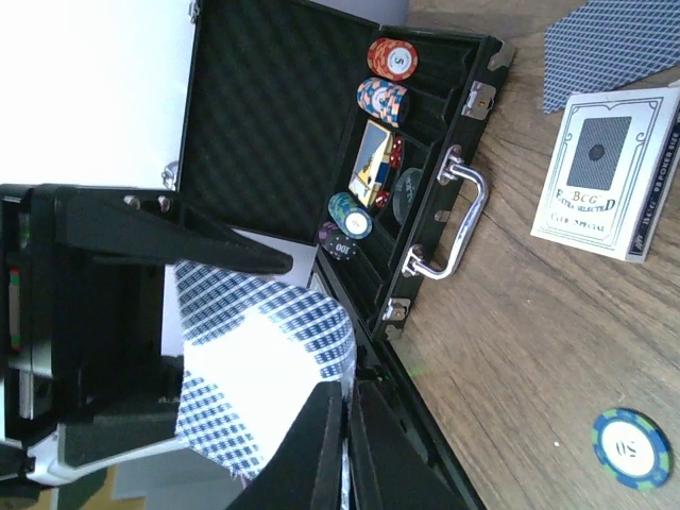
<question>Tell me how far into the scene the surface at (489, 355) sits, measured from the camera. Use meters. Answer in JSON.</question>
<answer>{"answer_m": 0.326}</answer>
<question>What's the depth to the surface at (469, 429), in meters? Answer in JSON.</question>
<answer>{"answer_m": 0.339}</answer>
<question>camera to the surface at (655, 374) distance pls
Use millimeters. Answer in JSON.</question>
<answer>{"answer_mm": 216}</answer>
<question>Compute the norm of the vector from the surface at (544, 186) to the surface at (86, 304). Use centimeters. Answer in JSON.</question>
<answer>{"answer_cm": 26.4}</answer>
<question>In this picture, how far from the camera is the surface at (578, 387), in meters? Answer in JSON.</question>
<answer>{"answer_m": 0.255}</answer>
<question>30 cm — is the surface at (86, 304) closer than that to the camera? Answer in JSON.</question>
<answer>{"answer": true}</answer>
